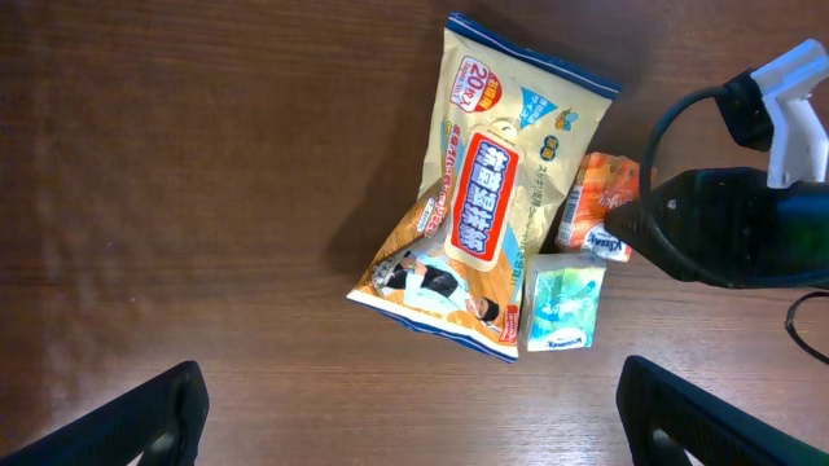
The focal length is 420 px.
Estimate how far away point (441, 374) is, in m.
0.345
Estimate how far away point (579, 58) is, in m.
0.329
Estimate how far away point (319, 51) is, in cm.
31.4
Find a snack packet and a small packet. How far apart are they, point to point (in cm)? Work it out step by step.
Snack packet: pixel (522, 105), depth ≈ 30.0 cm
Small packet: pixel (565, 276), depth ≈ 30.0 cm
Gap in the image plane ≈ 12.6 cm
Depth gap = 30.0 - 30.0 = 0.0 cm
Distance = sqrt(gap in the image plane^2 + depth gap^2) = sqrt(12.6^2 + 0.0^2) = 12.6 cm
